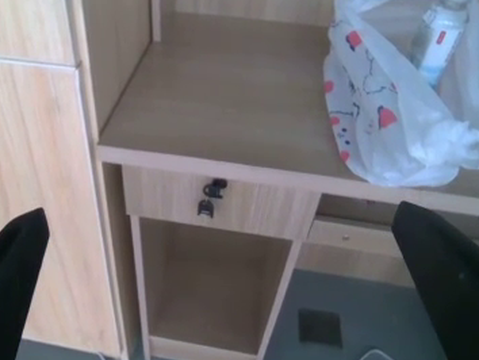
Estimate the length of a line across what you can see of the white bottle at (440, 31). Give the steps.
Actual size ≈ 4.7 cm
Endpoints: (420, 22), (457, 39)
Apparent size = √((457 − 420)² + (39 − 22)²) = 41 px
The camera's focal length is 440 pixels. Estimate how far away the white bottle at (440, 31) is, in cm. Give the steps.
Depth = focal length × actual size ÷ apparent size = 440 × 4.7 ÷ 41 = 50.4 cm
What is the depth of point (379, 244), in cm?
62.7
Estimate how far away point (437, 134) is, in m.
0.437
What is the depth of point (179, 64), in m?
0.697
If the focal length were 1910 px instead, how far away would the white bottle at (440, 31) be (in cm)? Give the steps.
Depth = focal length × actual size ÷ apparent size = 1910 × 4.7 ÷ 41 = 219.0 cm
